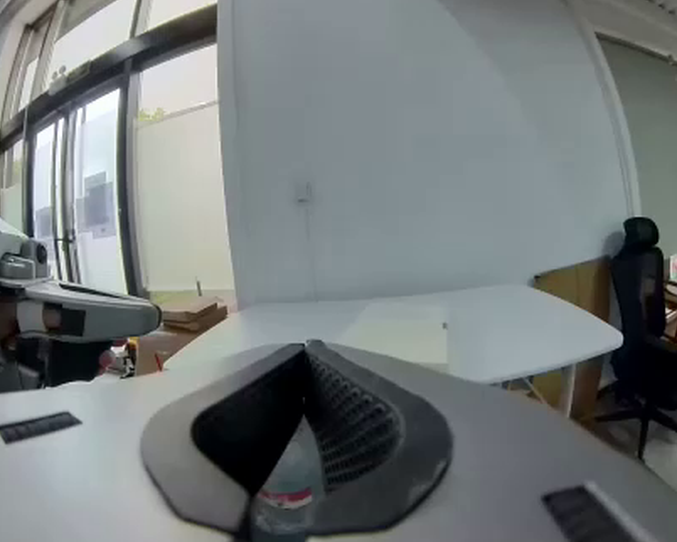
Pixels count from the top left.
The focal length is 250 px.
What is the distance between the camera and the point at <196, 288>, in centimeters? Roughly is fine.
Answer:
152 cm.
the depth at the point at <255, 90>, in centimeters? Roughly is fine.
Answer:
98 cm.
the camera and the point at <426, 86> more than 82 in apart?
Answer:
Nope.
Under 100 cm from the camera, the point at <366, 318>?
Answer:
Yep.
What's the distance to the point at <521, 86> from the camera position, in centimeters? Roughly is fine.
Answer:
94 cm.
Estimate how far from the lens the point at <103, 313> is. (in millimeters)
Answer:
133 mm.
